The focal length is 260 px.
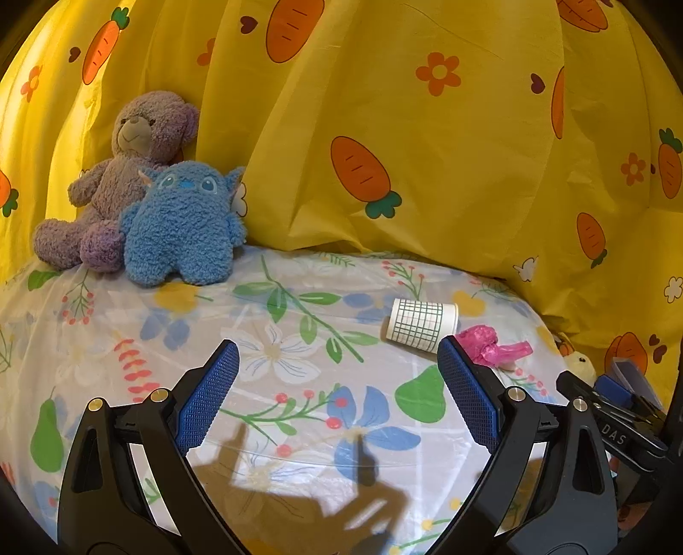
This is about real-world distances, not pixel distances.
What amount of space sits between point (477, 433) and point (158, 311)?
13.05 inches

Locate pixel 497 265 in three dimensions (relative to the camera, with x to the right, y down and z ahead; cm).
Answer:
(28.6, -1.2, 40.6)

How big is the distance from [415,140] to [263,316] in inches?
13.84

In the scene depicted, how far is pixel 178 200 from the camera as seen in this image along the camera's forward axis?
0.974 feet

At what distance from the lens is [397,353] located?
29.5cm

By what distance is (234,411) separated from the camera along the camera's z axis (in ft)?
0.63

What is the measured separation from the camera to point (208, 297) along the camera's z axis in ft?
0.99

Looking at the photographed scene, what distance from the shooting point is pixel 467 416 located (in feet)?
0.25

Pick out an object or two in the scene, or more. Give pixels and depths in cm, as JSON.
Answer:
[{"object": "cup", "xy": [421, 325], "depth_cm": 27.8}, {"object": "blue plush", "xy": [184, 226], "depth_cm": 29.7}, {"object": "yellow carrot-print curtain", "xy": [384, 128], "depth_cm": 37.3}, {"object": "purple bear", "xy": [128, 171], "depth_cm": 32.0}, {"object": "bed sheet", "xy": [299, 384], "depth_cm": 23.6}]

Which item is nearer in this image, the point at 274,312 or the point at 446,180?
the point at 274,312

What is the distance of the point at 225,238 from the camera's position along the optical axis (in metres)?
0.34

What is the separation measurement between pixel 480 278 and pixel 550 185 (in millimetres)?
227

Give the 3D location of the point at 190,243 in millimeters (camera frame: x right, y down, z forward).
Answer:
(-196, -38, 304)

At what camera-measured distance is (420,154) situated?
380 millimetres

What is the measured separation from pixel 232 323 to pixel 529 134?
477mm

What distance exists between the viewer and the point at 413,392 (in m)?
0.25

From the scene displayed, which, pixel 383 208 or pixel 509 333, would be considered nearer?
pixel 509 333
